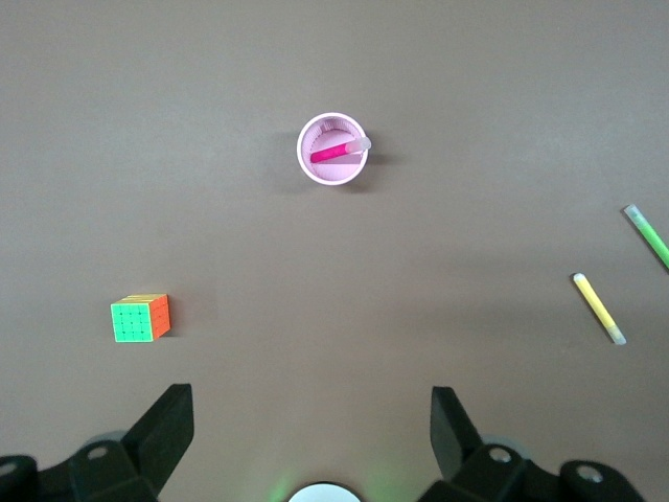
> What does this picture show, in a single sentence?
It shows a puzzle cube, a cup with a marker in it and two loose markers on a plain surface, seen from above my gripper.
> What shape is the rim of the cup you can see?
The rim of the cup is round.
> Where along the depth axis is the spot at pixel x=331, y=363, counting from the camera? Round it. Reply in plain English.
The depth is 26 in.
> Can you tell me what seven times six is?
Forty-two.
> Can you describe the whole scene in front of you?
I'm looking at a plain grey-brown surface with a few small objects spread across it. A light pink cup holds a pink marker, a colourful puzzle cube sits to the left, and a yellow marker and a green marker lie to the right. My two black gripper fingers show along the bottom edge.
